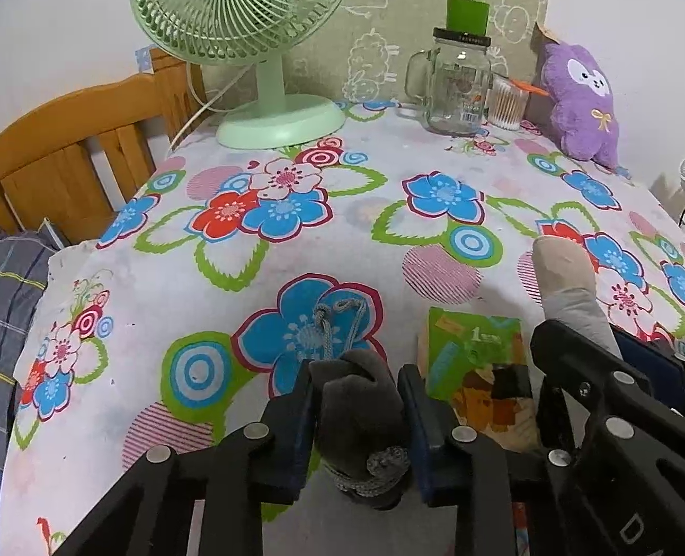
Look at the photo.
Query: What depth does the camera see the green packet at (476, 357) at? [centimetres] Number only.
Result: 13.8
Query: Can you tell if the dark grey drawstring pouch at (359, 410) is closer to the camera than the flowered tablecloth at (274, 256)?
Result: yep
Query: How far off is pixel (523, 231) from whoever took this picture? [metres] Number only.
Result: 0.241
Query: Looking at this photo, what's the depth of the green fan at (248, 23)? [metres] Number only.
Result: 0.222
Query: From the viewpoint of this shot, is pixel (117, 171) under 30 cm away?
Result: nope
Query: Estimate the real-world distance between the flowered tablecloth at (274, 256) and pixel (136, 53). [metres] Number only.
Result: 0.505
